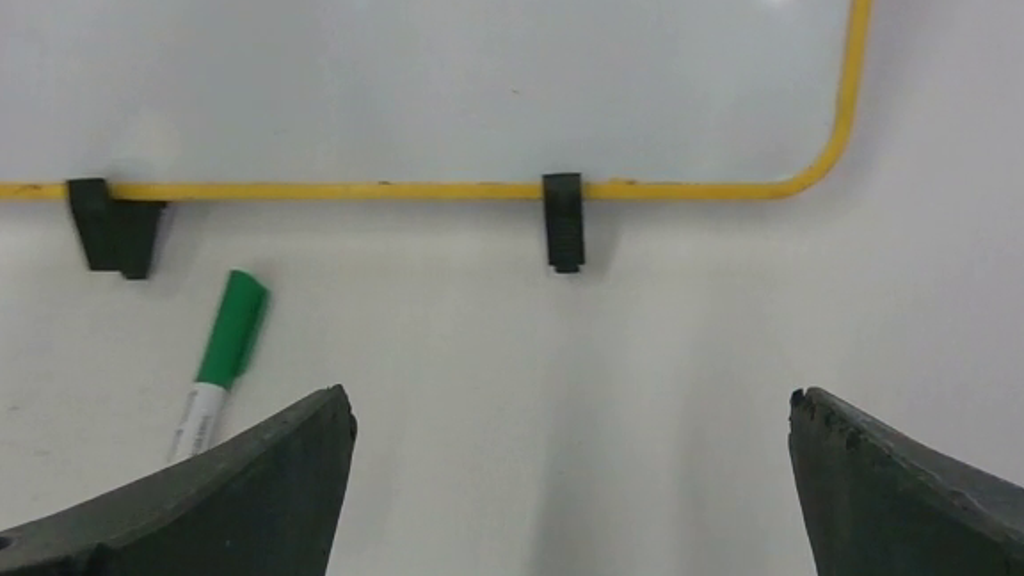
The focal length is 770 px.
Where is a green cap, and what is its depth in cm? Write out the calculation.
Pixel: (242, 304)
Edges: (216, 385), (252, 277)
Size in the image = sqrt((252 - 216)^2 + (385 - 277)^2) = 114 px
Actual size ≈ 3.9 cm
Depth = focal length * actual size / size in the image = 770 * 3.9 / 114 = 26.3 cm
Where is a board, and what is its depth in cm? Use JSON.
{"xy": [194, 41], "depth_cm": 23.2}
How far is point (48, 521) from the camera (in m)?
0.082
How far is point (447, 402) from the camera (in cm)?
25.3
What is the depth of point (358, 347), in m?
0.262
